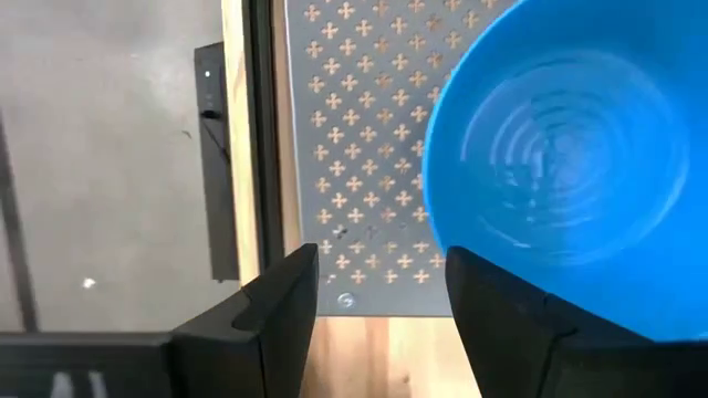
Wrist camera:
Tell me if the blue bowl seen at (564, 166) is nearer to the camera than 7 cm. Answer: No
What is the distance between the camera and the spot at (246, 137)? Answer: The spot at (246, 137) appears at a camera distance of 30.7 cm.
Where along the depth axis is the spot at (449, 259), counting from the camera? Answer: The camera is separated from the spot at (449, 259) by 10.5 cm.
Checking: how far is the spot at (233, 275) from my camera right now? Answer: The spot at (233, 275) sits 73.7 cm from the camera.
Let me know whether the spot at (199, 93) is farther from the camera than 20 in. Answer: Yes
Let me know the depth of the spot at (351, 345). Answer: The camera sees the spot at (351, 345) at a depth of 34.5 cm.
